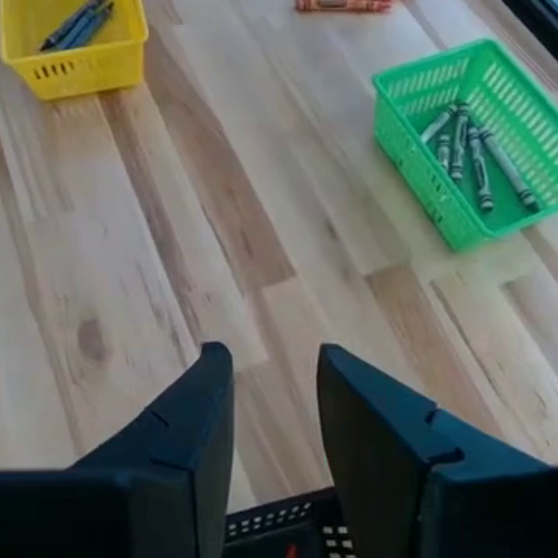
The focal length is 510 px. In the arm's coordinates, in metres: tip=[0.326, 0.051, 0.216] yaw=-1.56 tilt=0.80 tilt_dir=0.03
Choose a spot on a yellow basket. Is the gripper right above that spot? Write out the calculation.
Yellow basket: pixel (92, 68)
Where the gripper would land: (259, 465)
Offset right in the picture ≈ -0.131 m
Offset up in the picture ≈ 0.296 m
Picture right, in the arm's axes = (cos(yaw), sin(yaw)) = (cos(-1.56), sin(-1.56)) = (0.011, -1.000)
Picture up, in the arm's axes = (-sin(yaw), cos(yaw)) = (1.000, 0.011)
Move = offset right × picture right + offset up × picture up = -0.131 × (0.011, -1.000) + 0.296 × (1.000, 0.011) = (0.295, 0.134) m
Goal = tip + move = (0.326, 0.051) + (0.295, 0.134) = (0.621, 0.185) m
Distance to move = √(0.295² + 0.134²) = 0.324 m
Lined up (within 0.02 m)? 0.324 ≥ 0.02, so no
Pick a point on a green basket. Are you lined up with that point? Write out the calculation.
Green basket: pixel (475, 75)
Where the gripper would land: (259, 465)
Offset right in the picture ≈ 0.182 m
Offset up in the picture ≈ 0.298 m
Picture right, in the arm's axes = (cos(yaw), sin(yaw)) = (cos(-1.56), sin(-1.56)) = (0.011, -1.000)
Picture up, in the arm's axes = (-sin(yaw), cos(yaw)) = (1.000, 0.011)
Move = offset right × picture right + offset up × picture up = 0.182 × (0.011, -1.000) + 0.298 × (1.000, 0.011) = (0.300, -0.179) m
Goal = tip + move = (0.326, 0.051) + (0.300, -0.179) = (0.626, -0.128) m
Distance to move = √(0.300² + (-0.179)²) = 0.349 m
Lined up (within 0.02 m)? 0.349 ≥ 0.02, so no
